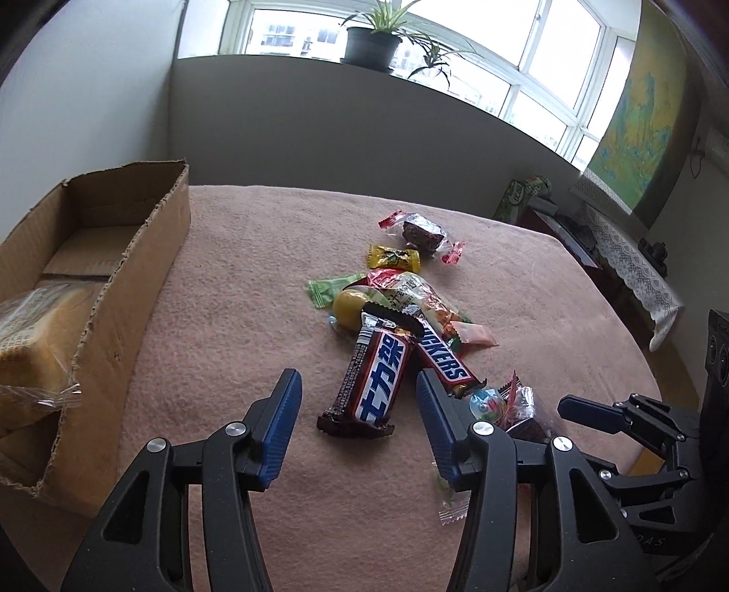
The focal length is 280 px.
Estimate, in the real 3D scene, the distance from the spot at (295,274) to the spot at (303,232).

roughly 2.4 inches

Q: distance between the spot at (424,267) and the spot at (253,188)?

roughly 8.6 inches

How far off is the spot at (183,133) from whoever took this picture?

roughly 20.6 inches

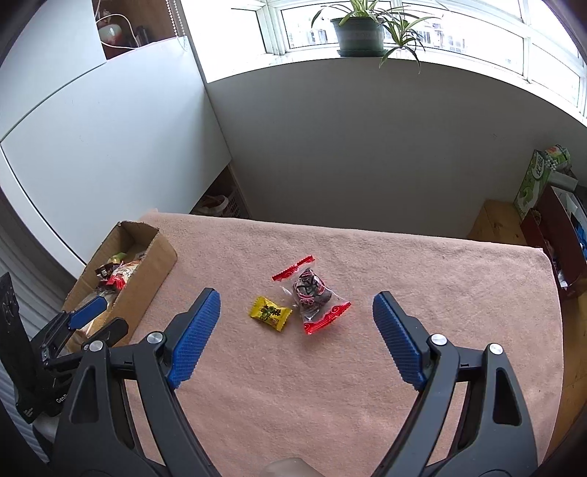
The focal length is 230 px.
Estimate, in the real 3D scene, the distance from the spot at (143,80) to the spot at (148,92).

roughly 1.5 inches

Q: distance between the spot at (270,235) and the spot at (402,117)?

roughly 20.1 inches

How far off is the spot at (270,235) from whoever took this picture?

roughly 13.2 inches

